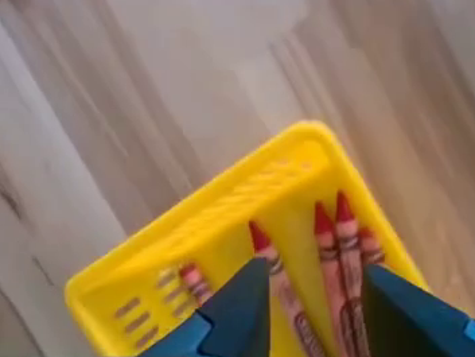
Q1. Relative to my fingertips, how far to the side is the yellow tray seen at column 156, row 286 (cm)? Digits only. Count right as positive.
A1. -6.6

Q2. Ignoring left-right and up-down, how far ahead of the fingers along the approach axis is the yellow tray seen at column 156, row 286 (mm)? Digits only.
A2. 67

